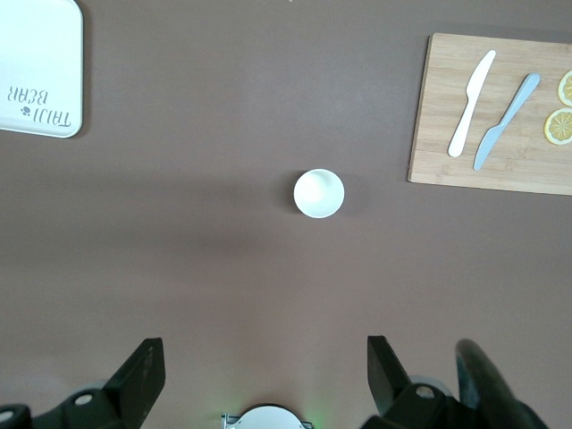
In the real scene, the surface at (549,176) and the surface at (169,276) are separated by 0.698 meters, point to point.
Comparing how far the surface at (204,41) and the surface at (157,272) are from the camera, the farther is the surface at (157,272).
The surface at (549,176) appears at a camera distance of 0.592 meters.
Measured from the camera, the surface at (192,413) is 0.707 meters away.
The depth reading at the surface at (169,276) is 0.641 meters.
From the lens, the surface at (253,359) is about 0.680 meters away.
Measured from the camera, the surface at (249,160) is 0.596 meters away.
